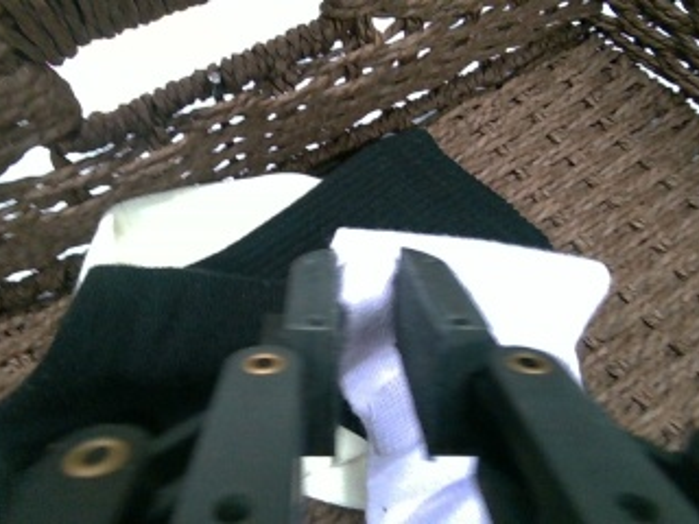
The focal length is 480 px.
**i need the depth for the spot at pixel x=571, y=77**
22.4 cm

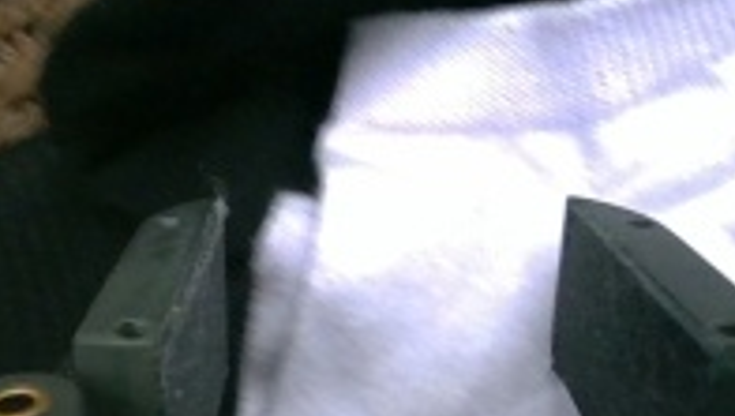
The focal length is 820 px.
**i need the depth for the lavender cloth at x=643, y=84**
11.5 cm

